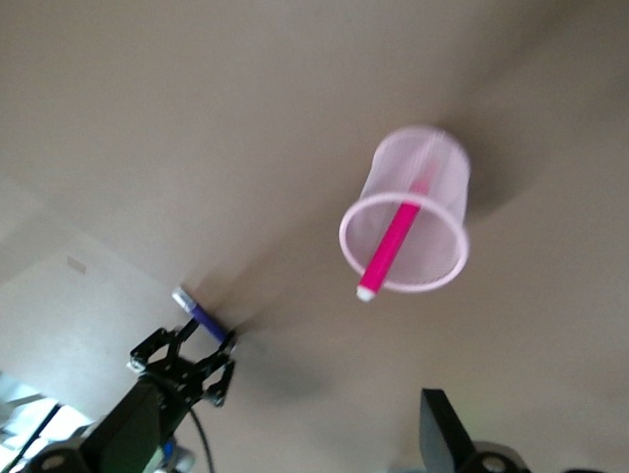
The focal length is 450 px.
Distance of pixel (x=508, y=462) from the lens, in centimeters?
10.3 centimeters
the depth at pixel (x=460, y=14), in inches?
11.5 inches
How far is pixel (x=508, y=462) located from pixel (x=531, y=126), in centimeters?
28.2 centimeters
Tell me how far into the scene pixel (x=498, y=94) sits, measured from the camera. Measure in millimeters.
317 millimeters
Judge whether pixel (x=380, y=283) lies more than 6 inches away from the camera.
yes
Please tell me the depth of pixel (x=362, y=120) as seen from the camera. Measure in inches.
14.3 inches
